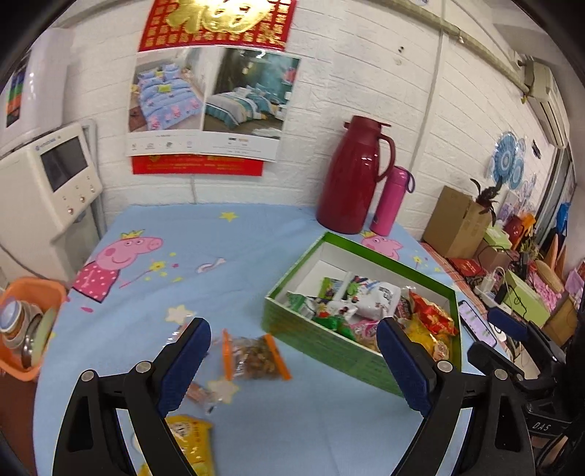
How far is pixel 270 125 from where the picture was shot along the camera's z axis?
50.9cm

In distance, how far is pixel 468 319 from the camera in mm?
394

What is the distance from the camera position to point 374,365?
248 millimetres

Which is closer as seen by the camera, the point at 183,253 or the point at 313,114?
the point at 183,253

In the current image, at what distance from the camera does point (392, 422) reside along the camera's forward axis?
0.743 ft

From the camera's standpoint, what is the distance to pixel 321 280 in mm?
440

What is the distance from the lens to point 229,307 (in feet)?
1.145

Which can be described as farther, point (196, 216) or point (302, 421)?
point (196, 216)

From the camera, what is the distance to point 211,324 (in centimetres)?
31.6

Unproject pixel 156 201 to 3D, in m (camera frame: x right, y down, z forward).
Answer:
(-0.410, -0.163, 0.573)

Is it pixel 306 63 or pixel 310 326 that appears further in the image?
pixel 306 63

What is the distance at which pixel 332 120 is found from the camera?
1.801ft

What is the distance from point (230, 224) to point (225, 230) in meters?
0.035

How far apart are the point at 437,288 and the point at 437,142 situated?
602mm

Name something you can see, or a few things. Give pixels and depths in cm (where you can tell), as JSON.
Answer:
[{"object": "yellow packet", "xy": [190, 439]}, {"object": "cartoon-print desk", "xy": [176, 278], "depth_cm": 37.3}]

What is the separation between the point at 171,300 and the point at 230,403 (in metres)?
0.195

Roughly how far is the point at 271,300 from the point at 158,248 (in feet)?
1.034

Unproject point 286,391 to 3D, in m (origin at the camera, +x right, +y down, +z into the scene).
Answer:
(-0.008, 0.174, 0.254)
